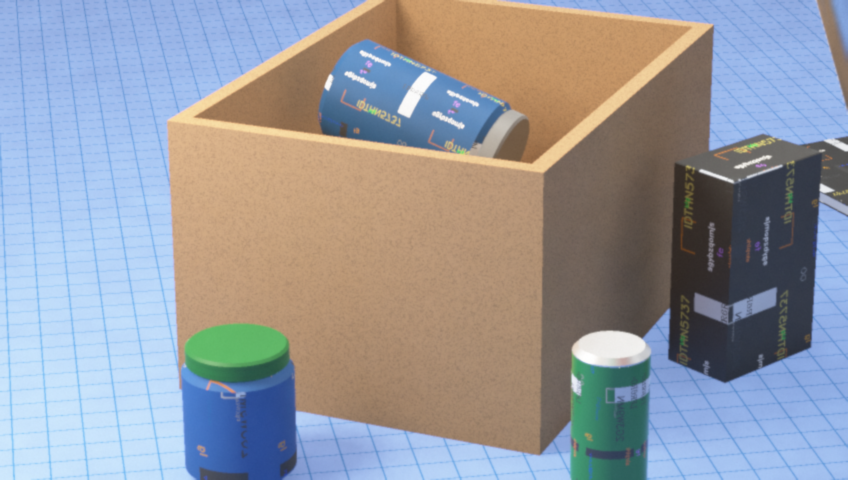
> How far back from the lens is the jar at pixel <239, 404>?
(A) 3.6 m
(B) 7.7 m
(C) 16.2 m
(D) 1.7 m
(D) 1.7 m
> Between the spot at pixel <766, 196> and the spot at pixel <54, 67>, what's closest to the camera?
(A) the spot at pixel <54, 67>
(B) the spot at pixel <766, 196>
(B) the spot at pixel <766, 196>
> what is distance of the box at pixel <743, 256> to the camera
(A) 1.9 m
(B) 4.0 m
(C) 0.4 m
(D) 0.9 m
(A) 1.9 m
> How far from the jar at pixel <239, 404> is the spot at pixel <579, 67>?
(A) 0.5 m
(B) 0.3 m
(C) 0.9 m
(A) 0.5 m
> How far into the scene is the spot at pixel <734, 2>, counting from the camera?
(A) 9.4 m
(B) 2.9 m
(C) 1.6 m
(D) 5.2 m
(B) 2.9 m
> In this photo, does the spot at pixel <767, 358> lie less than 4 m from the point the shot was taken from?
(A) No
(B) Yes
(B) Yes
> Depth to the spot at pixel <825, 235>, please.
(A) 2.2 m
(B) 4.7 m
(C) 10.0 m
(D) 1.0 m
(A) 2.2 m
> What's the distance from my viewpoint to the spot at pixel <579, 67>?
(A) 1.4 m
(B) 2.1 m
(C) 0.7 m
(D) 1.0 m
(B) 2.1 m
